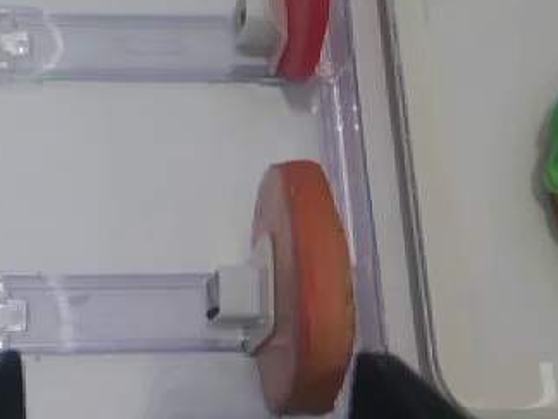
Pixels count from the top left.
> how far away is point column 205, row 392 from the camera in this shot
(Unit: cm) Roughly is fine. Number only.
35
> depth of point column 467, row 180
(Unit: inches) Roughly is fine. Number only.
16
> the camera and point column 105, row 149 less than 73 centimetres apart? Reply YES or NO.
YES
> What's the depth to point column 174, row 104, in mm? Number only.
389
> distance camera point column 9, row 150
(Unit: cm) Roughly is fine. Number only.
37
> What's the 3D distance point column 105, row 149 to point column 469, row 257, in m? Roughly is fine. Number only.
0.17
